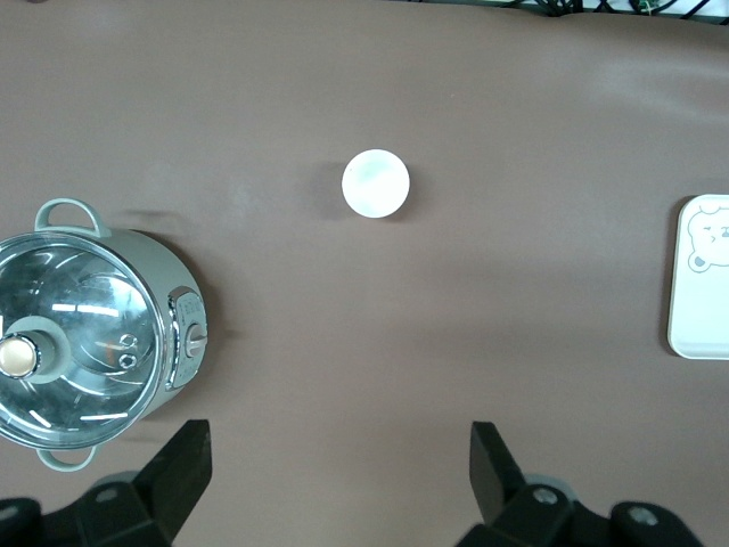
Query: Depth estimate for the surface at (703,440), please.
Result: 615 millimetres
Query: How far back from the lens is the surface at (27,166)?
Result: 590 millimetres
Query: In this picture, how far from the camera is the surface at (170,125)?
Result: 584 millimetres
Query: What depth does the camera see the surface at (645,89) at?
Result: 573 millimetres
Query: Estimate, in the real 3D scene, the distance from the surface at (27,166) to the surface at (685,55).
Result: 882 millimetres
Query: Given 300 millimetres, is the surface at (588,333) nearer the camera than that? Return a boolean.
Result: false
